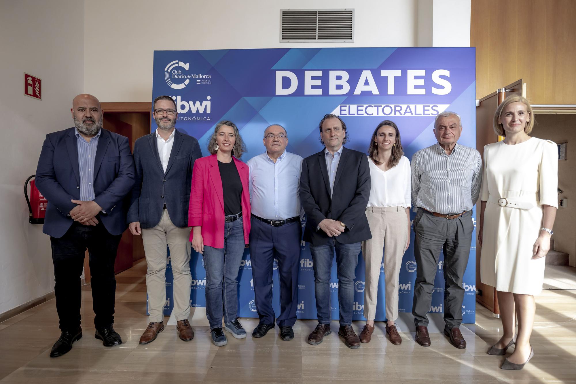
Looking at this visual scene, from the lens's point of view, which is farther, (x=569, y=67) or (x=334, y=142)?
(x=569, y=67)

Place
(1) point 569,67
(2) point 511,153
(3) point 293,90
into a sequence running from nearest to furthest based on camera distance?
(2) point 511,153 → (3) point 293,90 → (1) point 569,67

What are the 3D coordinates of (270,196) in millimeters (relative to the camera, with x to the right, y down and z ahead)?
(-156, 40, 2797)

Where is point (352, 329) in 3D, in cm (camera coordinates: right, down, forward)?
(57, 121, 284)

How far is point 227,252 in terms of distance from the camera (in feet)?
9.16

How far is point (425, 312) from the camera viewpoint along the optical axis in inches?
111

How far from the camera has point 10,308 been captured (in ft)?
10.6

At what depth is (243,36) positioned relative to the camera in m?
4.20

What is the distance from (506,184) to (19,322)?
4485 millimetres

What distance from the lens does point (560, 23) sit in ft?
13.4

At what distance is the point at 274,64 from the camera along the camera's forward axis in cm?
329

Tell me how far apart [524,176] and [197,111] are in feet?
9.59

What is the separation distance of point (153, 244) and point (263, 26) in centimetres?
307

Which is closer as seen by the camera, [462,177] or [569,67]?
[462,177]

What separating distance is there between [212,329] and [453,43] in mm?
4006

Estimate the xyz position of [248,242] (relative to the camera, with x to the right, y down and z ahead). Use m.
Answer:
(-0.35, 0.44, 2.85)

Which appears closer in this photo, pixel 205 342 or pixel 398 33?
pixel 205 342

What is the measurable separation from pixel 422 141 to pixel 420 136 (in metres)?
0.05

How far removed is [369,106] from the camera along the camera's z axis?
325cm

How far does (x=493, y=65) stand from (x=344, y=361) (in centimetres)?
399

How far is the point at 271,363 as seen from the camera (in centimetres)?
243

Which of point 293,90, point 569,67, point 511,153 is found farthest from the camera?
point 569,67

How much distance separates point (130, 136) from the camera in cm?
525
